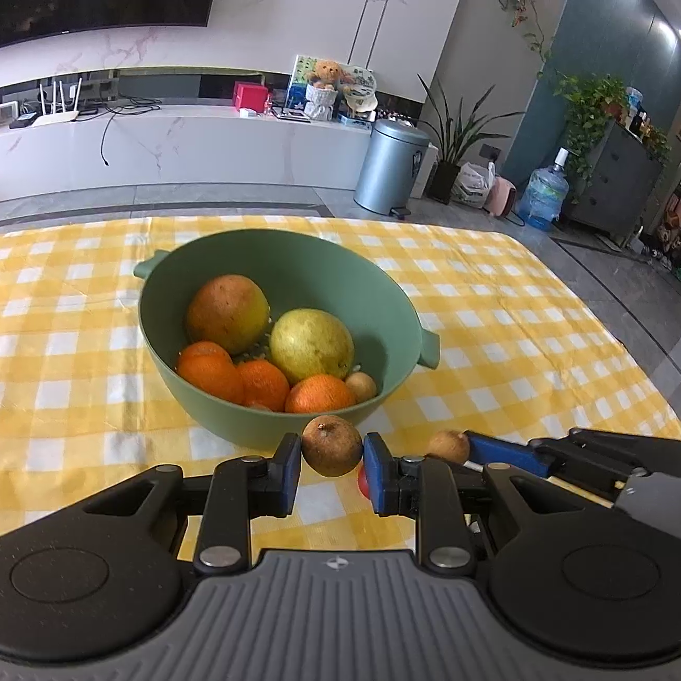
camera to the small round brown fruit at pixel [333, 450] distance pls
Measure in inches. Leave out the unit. 5.6
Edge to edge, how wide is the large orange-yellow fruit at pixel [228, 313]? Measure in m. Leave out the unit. 0.062
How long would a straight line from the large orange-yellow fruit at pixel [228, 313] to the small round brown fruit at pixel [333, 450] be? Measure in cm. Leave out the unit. 17.1
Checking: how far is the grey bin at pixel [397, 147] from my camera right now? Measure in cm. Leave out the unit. 144.2
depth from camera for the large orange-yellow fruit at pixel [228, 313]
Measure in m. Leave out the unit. 0.280
